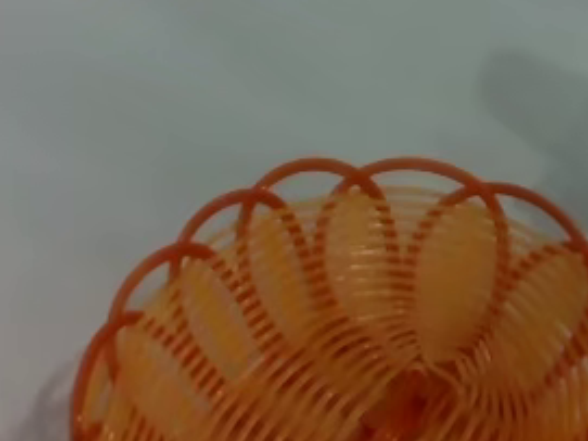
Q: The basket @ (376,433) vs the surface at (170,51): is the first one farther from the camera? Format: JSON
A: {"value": false}
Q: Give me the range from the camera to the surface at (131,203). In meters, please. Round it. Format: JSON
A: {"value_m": 0.42}
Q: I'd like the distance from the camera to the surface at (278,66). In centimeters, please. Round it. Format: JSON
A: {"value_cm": 49}
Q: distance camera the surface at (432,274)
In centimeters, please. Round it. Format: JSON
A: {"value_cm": 39}
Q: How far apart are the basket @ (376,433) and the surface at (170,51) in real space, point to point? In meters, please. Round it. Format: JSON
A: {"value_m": 0.18}
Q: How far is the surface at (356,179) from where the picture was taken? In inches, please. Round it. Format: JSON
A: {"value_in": 15}
